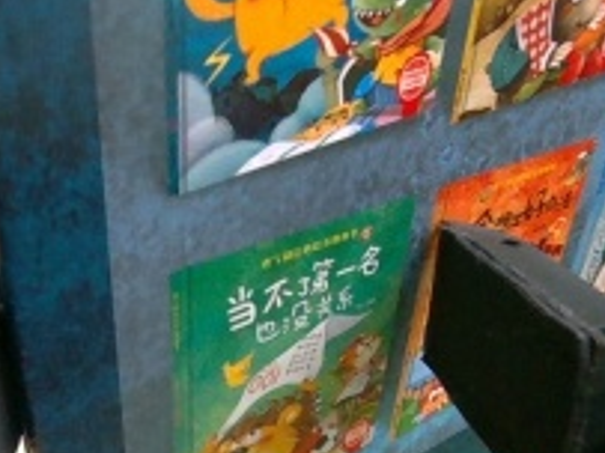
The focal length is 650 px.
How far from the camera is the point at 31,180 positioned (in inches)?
2.40

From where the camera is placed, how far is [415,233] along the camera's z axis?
101mm

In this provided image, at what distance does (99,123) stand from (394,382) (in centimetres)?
7.4

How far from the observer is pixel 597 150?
0.133 meters

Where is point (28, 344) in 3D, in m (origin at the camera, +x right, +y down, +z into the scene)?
(-0.030, 0.013, 0.067)

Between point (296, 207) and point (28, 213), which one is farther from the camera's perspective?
point (296, 207)

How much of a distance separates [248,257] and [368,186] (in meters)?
0.020

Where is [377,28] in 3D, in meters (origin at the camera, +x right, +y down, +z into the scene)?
(0.009, -0.024, 0.082)

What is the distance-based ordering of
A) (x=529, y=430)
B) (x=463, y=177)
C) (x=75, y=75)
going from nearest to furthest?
(x=75, y=75)
(x=529, y=430)
(x=463, y=177)

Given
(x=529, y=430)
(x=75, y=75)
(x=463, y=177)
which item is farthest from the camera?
(x=463, y=177)

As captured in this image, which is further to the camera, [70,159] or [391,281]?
[391,281]

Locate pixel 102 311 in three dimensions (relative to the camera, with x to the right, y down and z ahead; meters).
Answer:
(-0.023, 0.010, 0.072)

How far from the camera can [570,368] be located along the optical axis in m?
0.076

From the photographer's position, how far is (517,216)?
121 mm

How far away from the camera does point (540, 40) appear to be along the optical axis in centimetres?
10.3

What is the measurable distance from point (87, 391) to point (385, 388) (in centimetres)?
5.7

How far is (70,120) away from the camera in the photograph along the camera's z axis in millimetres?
61

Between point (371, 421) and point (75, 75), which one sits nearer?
point (75, 75)

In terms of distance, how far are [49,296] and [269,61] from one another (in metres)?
0.036

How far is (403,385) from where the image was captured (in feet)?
0.391

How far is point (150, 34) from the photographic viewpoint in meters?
0.064

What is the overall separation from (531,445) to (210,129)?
0.173 feet

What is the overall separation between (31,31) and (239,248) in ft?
0.121
